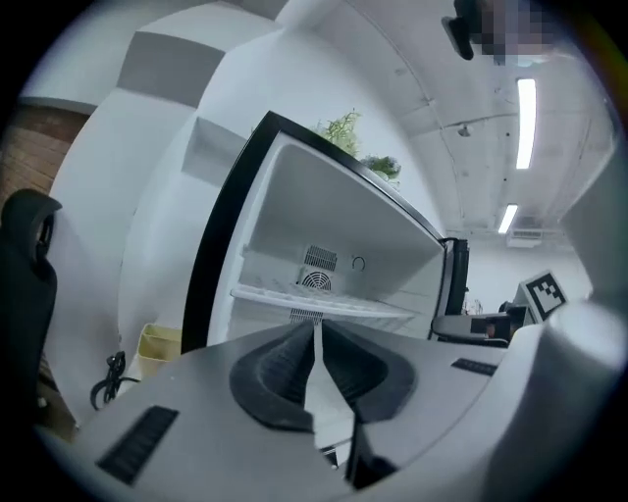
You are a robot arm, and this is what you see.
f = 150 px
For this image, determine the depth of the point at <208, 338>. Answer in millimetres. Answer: 87 mm
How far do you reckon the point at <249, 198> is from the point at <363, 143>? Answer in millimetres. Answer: 1057 mm
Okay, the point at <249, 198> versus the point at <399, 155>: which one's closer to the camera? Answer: the point at <249, 198>
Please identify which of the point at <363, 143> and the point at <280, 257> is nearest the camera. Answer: the point at <280, 257>
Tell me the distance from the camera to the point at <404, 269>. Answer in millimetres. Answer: 325 mm
